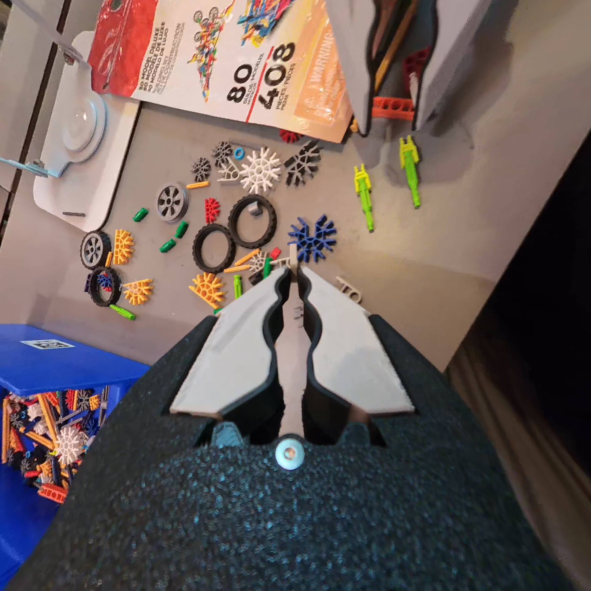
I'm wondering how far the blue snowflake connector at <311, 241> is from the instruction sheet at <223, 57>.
191 millimeters.

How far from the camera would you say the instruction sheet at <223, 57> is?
221 millimeters.

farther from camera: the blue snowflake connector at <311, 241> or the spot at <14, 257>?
The spot at <14, 257>.

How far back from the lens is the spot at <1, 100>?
394 millimeters.

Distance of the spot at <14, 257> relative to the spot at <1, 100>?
263 millimeters.

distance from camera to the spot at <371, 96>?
135 millimeters.

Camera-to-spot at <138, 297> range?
254 millimeters.

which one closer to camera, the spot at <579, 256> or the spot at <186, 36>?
The spot at <579, 256>.

